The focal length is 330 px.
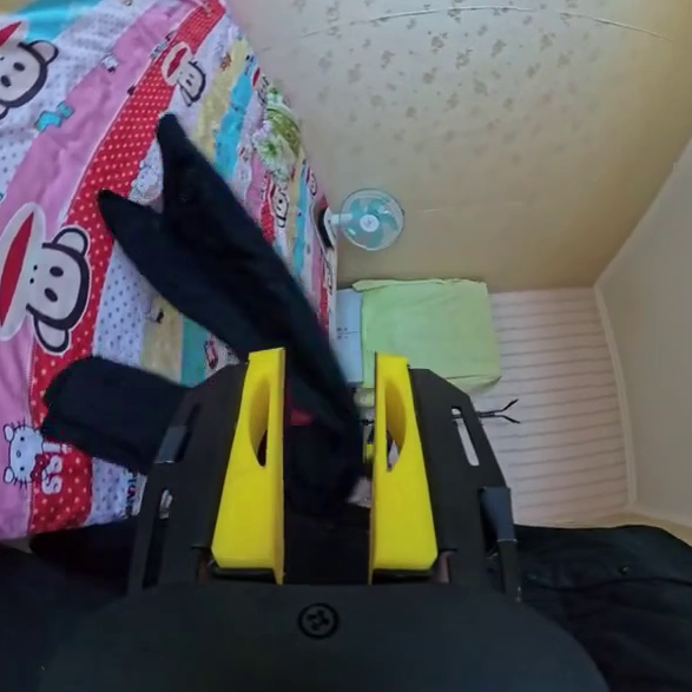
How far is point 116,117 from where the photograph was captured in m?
0.395

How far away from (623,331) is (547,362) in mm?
740

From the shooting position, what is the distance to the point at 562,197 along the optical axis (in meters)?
1.570

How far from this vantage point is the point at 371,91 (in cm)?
109.7

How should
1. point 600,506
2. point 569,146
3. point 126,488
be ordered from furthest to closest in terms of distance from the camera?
point 600,506
point 569,146
point 126,488

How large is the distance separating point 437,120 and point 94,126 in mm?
1328

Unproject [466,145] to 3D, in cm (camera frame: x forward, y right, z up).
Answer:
(133.5, 56.3, 93.4)

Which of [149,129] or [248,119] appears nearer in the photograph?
[149,129]

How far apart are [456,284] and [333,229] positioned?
1.197m

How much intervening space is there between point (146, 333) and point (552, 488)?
2753mm

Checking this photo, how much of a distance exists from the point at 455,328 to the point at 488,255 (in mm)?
567

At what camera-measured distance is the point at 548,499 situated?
2099 mm

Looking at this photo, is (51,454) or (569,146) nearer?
(51,454)

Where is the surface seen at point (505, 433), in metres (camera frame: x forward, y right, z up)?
(2.280, 1.204, -0.643)

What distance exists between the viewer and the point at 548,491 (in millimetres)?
2119

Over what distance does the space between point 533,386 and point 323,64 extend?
2.491 m

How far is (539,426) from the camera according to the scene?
89.57 inches

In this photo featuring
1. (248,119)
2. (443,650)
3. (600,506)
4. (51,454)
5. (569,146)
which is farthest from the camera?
(600,506)

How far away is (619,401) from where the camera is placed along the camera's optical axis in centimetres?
223.6

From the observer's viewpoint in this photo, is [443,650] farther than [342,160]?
No

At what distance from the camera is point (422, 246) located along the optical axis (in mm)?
2084

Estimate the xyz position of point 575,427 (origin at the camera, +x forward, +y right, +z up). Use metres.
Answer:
(2.237, 1.845, -0.624)

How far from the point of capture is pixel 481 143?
131.4 centimetres
